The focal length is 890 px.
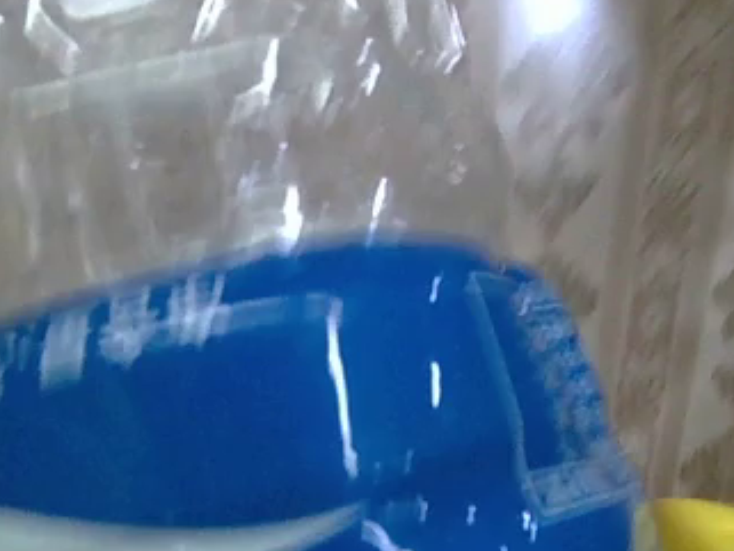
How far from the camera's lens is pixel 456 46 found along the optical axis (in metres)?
0.468

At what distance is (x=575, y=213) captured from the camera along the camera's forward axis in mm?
525

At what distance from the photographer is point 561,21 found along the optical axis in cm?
47.2

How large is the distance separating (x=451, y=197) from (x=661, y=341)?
173mm

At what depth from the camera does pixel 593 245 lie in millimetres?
537

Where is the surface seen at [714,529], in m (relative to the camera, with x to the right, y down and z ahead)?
(0.032, 0.024, 0.088)

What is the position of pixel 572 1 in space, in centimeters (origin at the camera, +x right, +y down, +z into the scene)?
(10.6, -14.3, 46.8)

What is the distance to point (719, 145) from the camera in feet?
1.707

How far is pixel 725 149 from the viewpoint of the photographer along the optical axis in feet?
1.715

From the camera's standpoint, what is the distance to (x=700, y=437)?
616 mm

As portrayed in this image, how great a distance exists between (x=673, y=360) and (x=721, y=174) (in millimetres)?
124

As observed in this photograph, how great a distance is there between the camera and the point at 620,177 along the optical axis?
519mm

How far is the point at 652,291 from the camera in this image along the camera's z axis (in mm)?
558

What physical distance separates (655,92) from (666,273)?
11.4 centimetres

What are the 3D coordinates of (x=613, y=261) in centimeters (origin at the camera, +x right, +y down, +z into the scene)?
(14.5, -0.9, 54.4)
